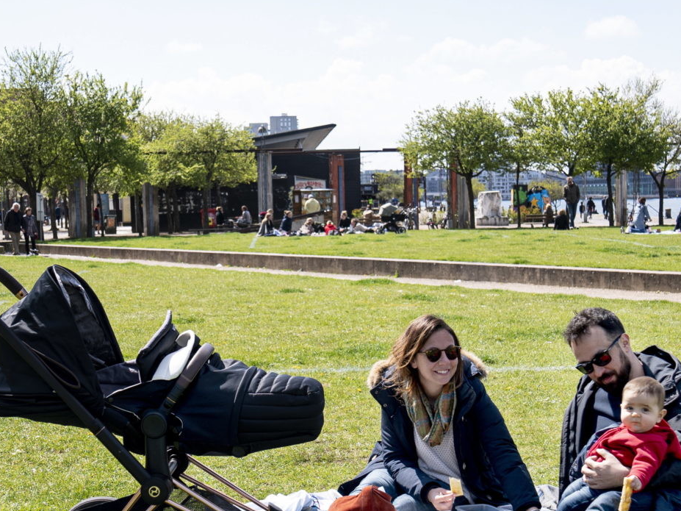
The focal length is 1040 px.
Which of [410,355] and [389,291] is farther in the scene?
[389,291]

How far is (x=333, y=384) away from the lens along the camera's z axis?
10.1 meters

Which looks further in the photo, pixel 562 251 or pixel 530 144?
pixel 530 144

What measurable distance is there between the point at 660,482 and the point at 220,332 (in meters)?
10.1

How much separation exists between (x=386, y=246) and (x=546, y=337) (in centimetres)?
2122

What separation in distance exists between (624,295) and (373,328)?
694 cm

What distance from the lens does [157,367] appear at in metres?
4.18

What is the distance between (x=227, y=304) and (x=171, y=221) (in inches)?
1775

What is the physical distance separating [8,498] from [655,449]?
12.9 ft

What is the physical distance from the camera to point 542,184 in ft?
215

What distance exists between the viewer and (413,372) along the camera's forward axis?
531cm

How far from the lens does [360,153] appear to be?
60763mm

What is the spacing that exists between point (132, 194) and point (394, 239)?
28.3 meters

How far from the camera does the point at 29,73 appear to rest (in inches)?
2136

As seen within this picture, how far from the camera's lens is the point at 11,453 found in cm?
749

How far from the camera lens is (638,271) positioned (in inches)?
819

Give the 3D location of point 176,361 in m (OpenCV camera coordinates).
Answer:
(-0.65, 0.42, 4.08)

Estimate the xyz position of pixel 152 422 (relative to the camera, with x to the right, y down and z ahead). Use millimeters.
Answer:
(-727, 649, 3977)

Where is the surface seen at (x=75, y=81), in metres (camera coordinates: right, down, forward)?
(-13.72, -8.86, 54.92)

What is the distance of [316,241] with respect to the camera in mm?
41357

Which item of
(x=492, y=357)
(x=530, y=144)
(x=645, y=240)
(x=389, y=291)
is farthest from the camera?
(x=530, y=144)

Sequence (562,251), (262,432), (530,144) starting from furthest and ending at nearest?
(530,144)
(562,251)
(262,432)

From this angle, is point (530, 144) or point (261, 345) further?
point (530, 144)
